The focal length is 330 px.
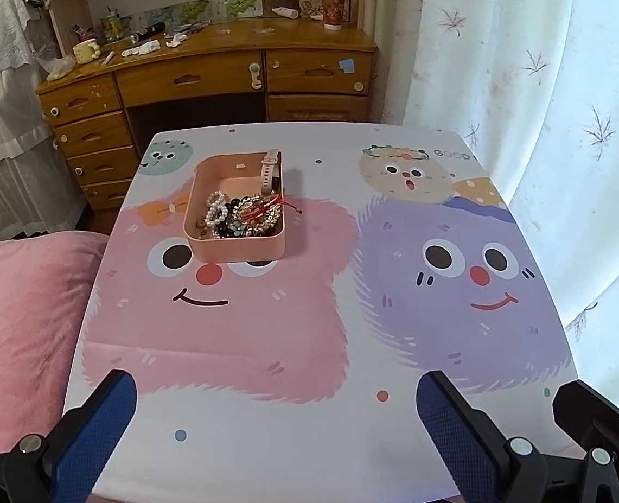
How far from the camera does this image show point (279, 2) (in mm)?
1141

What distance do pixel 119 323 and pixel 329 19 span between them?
114.3 cm

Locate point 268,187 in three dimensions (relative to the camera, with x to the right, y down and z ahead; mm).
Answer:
(-56, -91, 465)

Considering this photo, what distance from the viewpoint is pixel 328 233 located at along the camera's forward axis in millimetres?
462

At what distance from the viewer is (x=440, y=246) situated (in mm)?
459

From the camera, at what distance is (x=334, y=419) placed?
1.001 ft

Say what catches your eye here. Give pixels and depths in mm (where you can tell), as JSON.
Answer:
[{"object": "cartoon-printed table", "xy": [275, 452], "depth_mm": 280}, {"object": "wooden desk", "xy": [209, 69], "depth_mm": 899}, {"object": "white curtain", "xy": [572, 101]}, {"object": "pale watch", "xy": [270, 172], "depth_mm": 462}, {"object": "pink open box", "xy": [238, 249], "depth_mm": 405}]

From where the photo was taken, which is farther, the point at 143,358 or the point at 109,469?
the point at 143,358

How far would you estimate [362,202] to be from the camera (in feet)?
1.657

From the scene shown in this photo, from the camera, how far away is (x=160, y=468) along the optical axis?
0.256 m

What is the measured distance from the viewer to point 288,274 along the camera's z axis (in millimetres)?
415

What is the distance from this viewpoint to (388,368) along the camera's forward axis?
34.2cm

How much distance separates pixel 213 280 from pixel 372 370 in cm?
22.0

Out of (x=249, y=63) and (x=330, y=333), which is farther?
(x=249, y=63)

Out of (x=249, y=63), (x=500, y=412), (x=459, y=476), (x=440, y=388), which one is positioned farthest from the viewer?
(x=249, y=63)

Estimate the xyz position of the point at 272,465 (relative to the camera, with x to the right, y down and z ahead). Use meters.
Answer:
(-0.031, 0.204, 0.271)

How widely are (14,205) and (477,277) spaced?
1674mm

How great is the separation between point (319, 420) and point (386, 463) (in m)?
0.083
